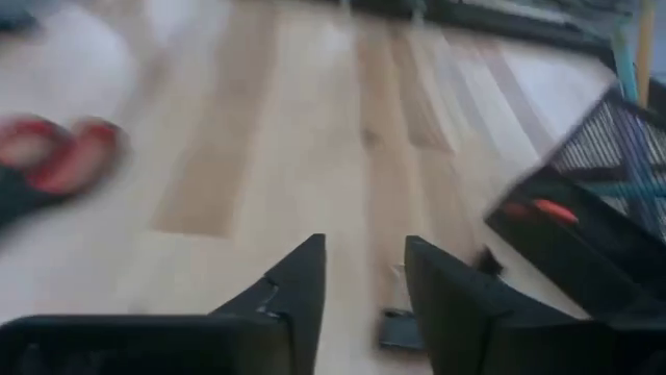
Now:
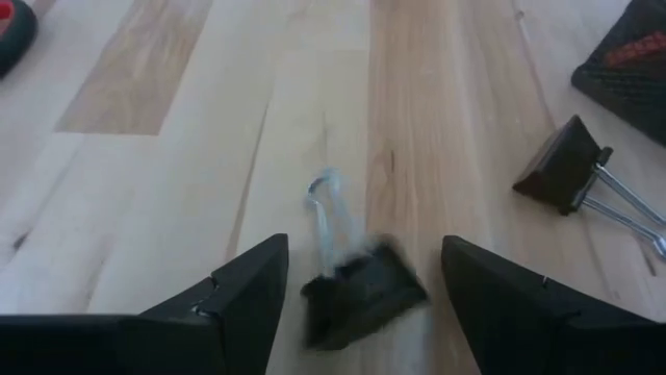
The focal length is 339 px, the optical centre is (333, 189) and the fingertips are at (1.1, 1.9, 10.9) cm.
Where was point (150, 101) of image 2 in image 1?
[217, 210]
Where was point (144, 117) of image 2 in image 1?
[216, 222]
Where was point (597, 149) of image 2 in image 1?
[498, 266]
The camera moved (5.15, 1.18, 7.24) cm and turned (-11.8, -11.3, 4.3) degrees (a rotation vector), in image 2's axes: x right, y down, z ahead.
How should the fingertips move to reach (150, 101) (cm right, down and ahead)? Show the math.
In image 1: (217, 210)
Lens distortion: small
With the camera's turn undone = (217, 210) rotated by (11.8, 11.3, -4.3) degrees = (287, 146)
Disparity in x = 287 − 150 = 137 px
Pixels from centre = 287 − 333 = -46 px
Depth = (focal length × move right − pixels from centre × move ahead) ÷ disparity = (339 × 5.15 − (-46) × 7.24) ÷ 137 = (1745.85 − (-333.04)) ÷ 137 = 2078.89 ÷ 137 = 15.2 cm
Right of the camera = (x − centre x) × depth ÷ focal length = (150 − 333) × 15.2 ÷ 339 = -8.2 cm
Down from the camera = (y − centre y) × depth ÷ focal length = (101 − 189) × 15.2 ÷ 339 = -3.9 cm
From the fingertips = (right, down, depth) − fingertips = (-8.2, -3.9, 15.2) − (1.1, 1.9, 10.9) = (-9.3, -5.8, 4.3) cm
Would the fingertips close on that exact spot? no
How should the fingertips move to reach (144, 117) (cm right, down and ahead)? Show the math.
In image 1: (216, 222)
Lens distortion: small
With the camera's turn undone = (216, 222) rotated by (11.8, 11.3, -4.3) degrees = (287, 158)
Disparity in x = 287 − 144 = 143 px
Pixels from centre = 287 − 333 = -46 px
Depth = (focal length × move right − pixels from centre × move ahead) ÷ disparity = (339 × 5.15 − (-46) × 7.24) ÷ 143 = (1745.85 − (-333.04)) ÷ 143 = 2078.89 ÷ 143 = 14.5 cm
Right of the camera = (x − centre x) × depth ÷ focal length = (144 − 333) × 14.5 ÷ 339 = -8.1 cm
Down from the camera = (y − centre y) × depth ÷ focal length = (117 − 189) × 14.5 ÷ 339 = -3.1 cm
From the fingertips = (right, down, depth) − fingertips = (-8.1, -3.1, 14.5) − (1.1, 1.9, 10.9) = (-9.2, -5.0, 3.6) cm
Would the fingertips close on that exact spot? no
